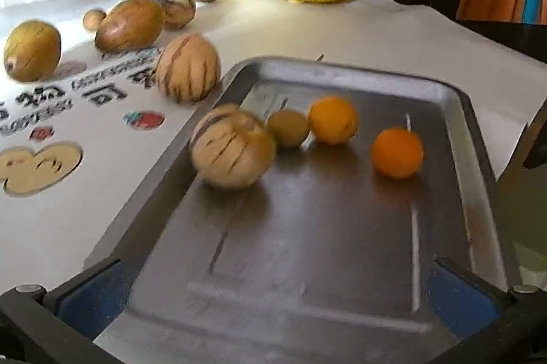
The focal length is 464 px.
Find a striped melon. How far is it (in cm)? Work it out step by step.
Pixel: (233, 146)
Edge pixels: (194, 132), (270, 167)
Size in pixels = √((270 − 194)² + (167 − 132)²) = 84 px
Actual size ≈ 4.7 cm
Distance = focal length × actual size ÷ size in pixels = 464 × 4.7 ÷ 84 = 26.0 cm
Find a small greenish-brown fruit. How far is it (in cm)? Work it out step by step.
Pixel: (288, 127)
Edge pixels: (281, 110), (299, 146)
Size in pixels = √((299 − 281)² + (146 − 110)²) = 40 px
Actual size ≈ 2.8 cm
Distance = focal length × actual size ÷ size in pixels = 464 × 2.8 ÷ 40 = 32.5 cm
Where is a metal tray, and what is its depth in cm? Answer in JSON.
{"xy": [450, 120], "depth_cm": 35.4}
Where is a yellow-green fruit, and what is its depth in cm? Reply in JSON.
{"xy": [31, 50], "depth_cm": 34.0}
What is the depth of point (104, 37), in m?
0.42
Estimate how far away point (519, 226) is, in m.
0.65
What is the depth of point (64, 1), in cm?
49.3
